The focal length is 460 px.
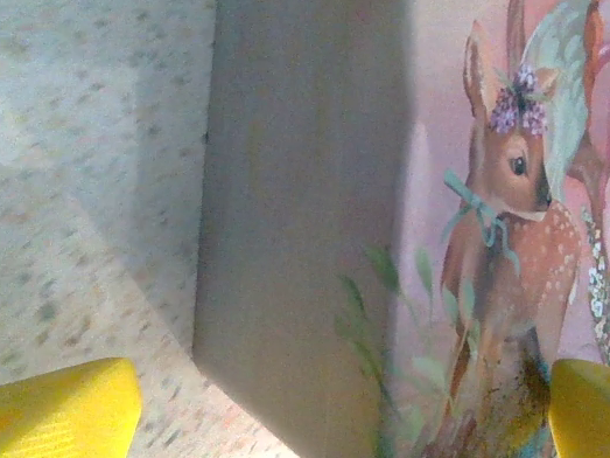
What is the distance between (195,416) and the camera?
0.139 m

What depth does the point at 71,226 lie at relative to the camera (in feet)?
0.393

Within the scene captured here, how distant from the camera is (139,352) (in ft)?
0.427

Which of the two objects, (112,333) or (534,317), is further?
(112,333)

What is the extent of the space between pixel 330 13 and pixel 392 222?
0.138 ft

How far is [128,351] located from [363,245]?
0.284ft

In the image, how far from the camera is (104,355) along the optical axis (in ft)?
0.412

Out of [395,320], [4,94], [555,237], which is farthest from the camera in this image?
[4,94]

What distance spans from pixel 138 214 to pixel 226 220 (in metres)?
0.027

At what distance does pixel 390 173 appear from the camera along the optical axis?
6.8 centimetres

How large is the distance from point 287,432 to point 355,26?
0.077m

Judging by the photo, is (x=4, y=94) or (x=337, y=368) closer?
(x=337, y=368)

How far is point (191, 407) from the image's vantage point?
139 millimetres

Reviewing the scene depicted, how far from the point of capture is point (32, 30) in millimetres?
113

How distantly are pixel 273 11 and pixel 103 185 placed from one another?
0.064 meters

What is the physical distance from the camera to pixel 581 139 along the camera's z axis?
0.304ft

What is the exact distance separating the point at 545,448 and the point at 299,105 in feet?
0.281

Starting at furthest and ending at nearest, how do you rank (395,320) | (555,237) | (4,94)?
(4,94) → (555,237) → (395,320)

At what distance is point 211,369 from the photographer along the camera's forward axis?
0.411 feet

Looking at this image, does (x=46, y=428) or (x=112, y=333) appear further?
(x=112, y=333)

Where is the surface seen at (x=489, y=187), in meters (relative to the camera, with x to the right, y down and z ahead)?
(0.031, -0.007, 0.075)

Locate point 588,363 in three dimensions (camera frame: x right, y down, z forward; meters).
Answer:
(0.054, 0.025, 0.083)

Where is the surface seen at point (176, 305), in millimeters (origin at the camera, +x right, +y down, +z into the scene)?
(-37, 22, 135)
